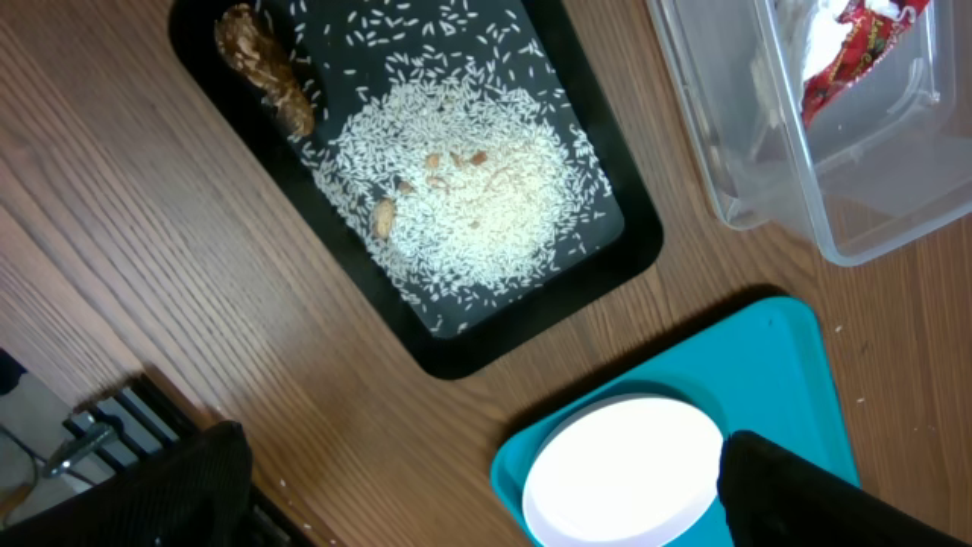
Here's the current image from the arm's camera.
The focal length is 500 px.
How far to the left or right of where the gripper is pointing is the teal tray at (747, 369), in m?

Right: 0.228 metres

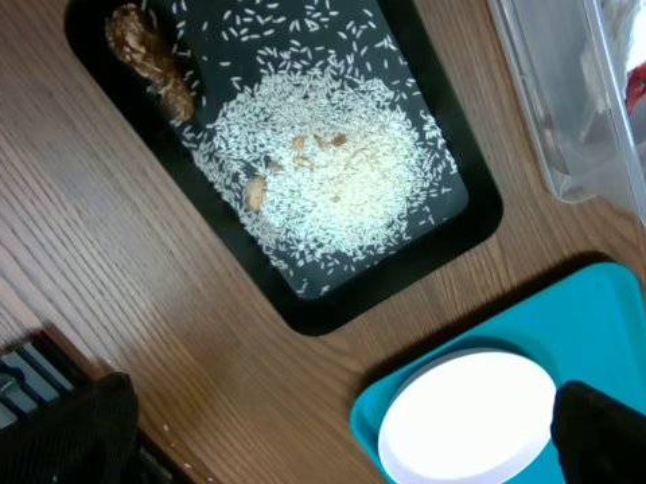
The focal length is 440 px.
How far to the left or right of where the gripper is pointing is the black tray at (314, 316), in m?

Left: 0.028 metres

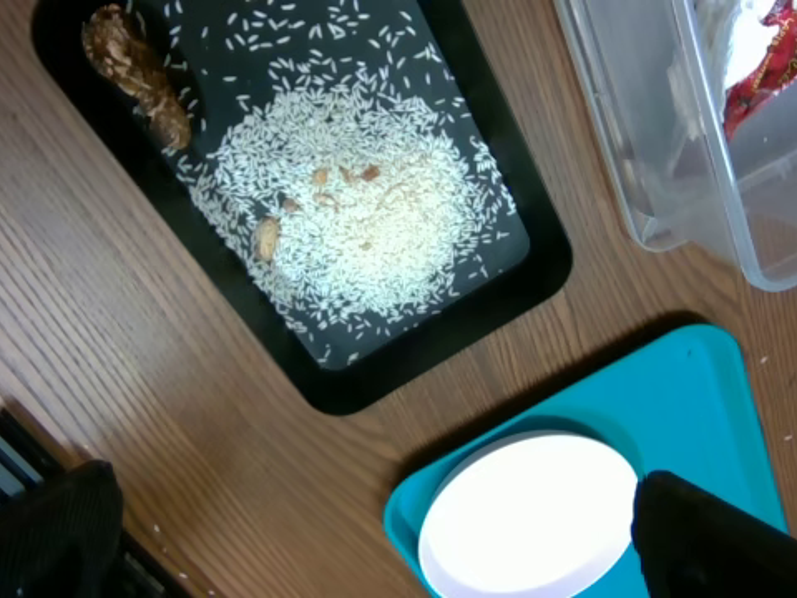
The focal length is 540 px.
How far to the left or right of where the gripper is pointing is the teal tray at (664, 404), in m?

Right: 0.228 metres

